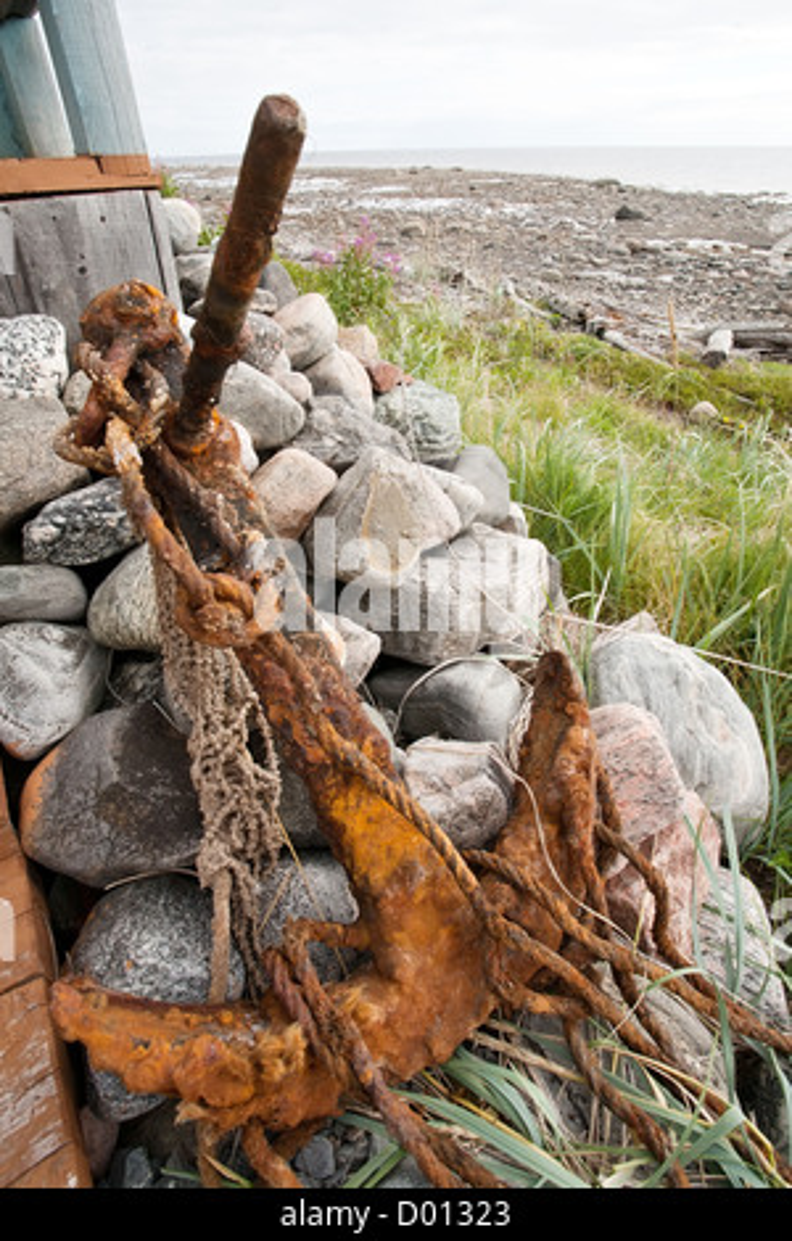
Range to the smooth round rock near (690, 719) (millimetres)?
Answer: 1709 mm
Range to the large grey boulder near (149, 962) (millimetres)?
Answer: 1211 mm
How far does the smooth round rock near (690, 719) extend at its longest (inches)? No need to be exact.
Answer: 17 in
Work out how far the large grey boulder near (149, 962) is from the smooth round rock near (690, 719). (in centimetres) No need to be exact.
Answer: 100 cm
